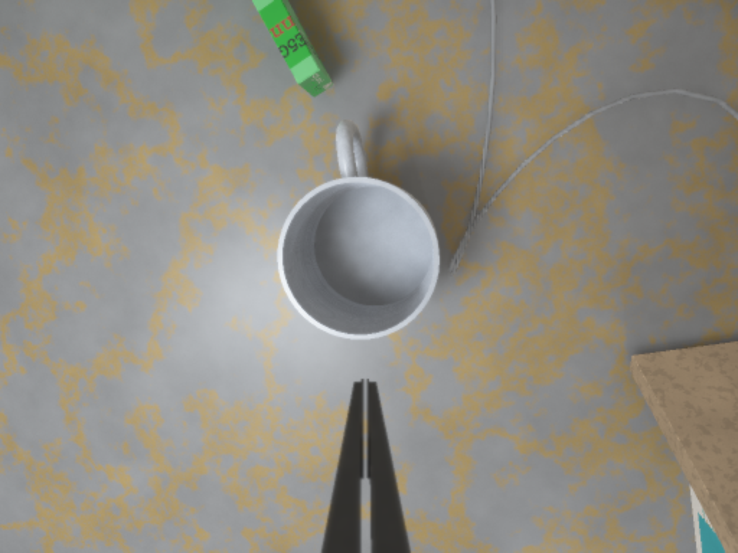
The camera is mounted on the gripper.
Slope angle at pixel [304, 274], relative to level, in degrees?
89

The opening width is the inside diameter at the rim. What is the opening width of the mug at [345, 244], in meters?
0.09

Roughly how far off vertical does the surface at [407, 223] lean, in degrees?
90

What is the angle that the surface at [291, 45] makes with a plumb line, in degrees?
90

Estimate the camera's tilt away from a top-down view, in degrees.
13

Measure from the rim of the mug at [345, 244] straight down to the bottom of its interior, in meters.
0.07

